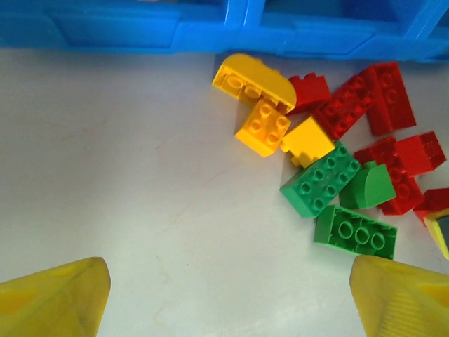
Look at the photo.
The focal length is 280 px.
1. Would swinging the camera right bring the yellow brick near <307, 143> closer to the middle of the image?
yes
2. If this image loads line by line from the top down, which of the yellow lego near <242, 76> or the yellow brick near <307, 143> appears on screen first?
the yellow lego
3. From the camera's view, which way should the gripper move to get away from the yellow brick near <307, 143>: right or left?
left
